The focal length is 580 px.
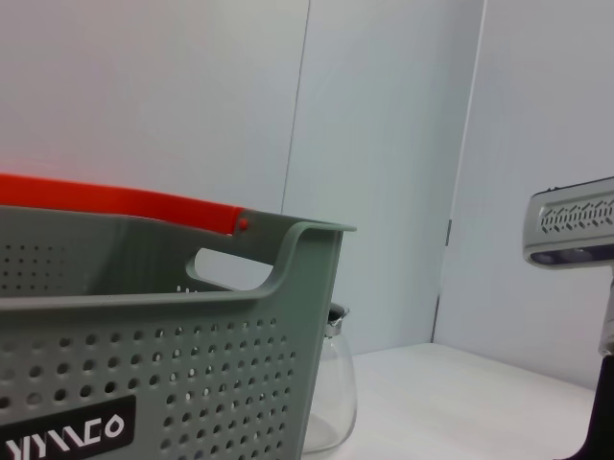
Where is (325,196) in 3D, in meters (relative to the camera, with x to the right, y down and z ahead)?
(0.031, -0.046, 0.725)

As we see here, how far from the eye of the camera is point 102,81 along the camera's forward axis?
1.628 feet

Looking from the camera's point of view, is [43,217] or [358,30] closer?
[43,217]

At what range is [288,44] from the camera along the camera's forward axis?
2.103ft

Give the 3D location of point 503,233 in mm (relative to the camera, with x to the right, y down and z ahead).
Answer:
(313, -1, 909)

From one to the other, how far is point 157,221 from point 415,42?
1.619ft

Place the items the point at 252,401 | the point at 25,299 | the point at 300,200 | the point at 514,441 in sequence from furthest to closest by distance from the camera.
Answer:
the point at 300,200
the point at 514,441
the point at 252,401
the point at 25,299

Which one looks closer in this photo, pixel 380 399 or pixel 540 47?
pixel 380 399

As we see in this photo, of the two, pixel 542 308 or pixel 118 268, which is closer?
pixel 118 268

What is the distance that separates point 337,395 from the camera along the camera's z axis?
0.498 m

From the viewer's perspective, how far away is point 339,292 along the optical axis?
775 millimetres

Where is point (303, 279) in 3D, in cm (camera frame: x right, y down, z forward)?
(0.1, 2.5, 32.1)

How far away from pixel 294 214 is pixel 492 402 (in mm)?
323

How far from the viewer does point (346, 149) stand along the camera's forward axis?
29.16 inches

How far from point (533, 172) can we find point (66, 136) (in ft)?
2.208

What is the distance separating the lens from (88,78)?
1.598ft

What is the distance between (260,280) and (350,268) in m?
0.155

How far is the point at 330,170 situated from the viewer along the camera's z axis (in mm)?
724

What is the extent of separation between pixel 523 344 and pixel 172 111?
630mm

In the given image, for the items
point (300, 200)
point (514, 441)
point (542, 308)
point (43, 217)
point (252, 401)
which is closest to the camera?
point (252, 401)

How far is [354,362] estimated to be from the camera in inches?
31.00

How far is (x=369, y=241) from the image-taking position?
807 millimetres

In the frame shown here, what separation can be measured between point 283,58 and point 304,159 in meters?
0.117
